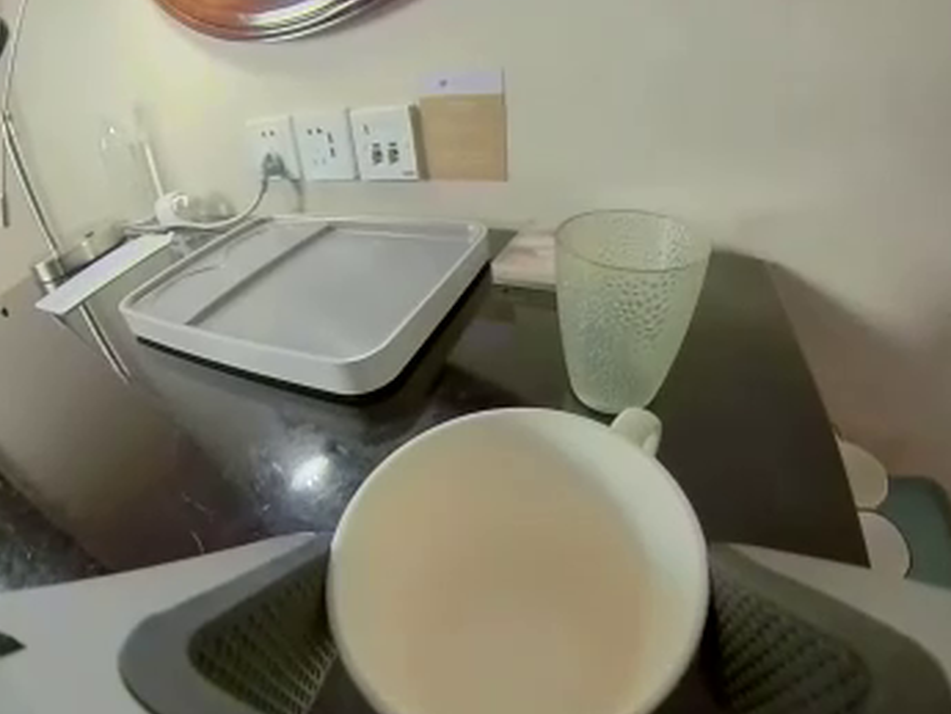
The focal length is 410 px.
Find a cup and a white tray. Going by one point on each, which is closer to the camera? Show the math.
Cup: at (618, 357), depth ≈ 20.1 cm
White tray: at (321, 304), depth ≈ 32.4 cm
Depths: 20.1 < 32.4
Closer: cup
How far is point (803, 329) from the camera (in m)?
0.431
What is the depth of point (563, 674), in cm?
8.9
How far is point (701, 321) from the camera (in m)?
0.306
